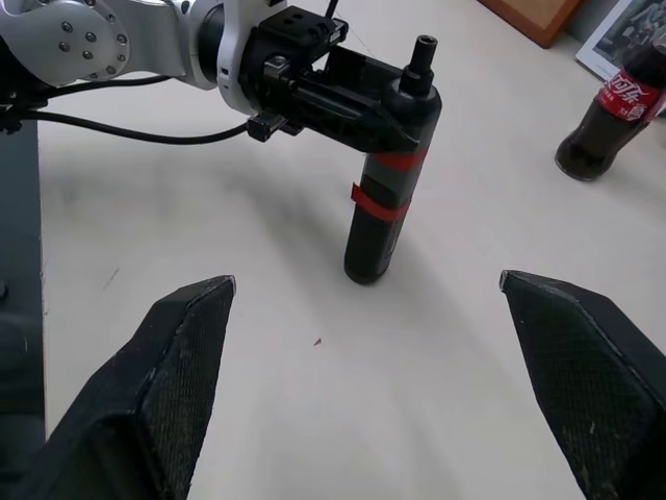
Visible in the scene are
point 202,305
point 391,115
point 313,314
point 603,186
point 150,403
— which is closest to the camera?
point 150,403

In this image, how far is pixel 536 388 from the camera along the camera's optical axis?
3.48 inches

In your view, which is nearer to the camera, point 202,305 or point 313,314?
point 202,305

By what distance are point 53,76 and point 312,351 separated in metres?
0.222

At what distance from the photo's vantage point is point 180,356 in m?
0.069

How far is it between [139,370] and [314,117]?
17.5cm

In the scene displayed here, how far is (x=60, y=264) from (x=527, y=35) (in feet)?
2.321

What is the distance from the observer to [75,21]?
0.210m

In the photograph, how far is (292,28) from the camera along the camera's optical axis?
0.689 ft

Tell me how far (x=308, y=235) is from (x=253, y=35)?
15.5cm

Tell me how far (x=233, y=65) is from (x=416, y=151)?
10.5 cm

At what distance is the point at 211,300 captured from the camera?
8.6cm

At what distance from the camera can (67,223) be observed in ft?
0.986

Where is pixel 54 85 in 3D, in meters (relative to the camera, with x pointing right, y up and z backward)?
(-0.154, 0.093, -0.230)

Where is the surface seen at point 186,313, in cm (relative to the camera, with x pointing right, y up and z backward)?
(-2.5, -1.1, -7.4)

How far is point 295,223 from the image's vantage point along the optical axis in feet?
1.086

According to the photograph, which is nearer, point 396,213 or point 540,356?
point 540,356

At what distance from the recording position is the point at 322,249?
12.66 inches

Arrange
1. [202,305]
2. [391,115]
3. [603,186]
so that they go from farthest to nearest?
1. [603,186]
2. [391,115]
3. [202,305]

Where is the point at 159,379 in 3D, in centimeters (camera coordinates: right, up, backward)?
(-2.5, -1.9, -6.2)

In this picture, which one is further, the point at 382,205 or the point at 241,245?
the point at 241,245

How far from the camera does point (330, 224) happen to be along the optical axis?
0.336 metres

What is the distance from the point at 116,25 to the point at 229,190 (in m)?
0.143
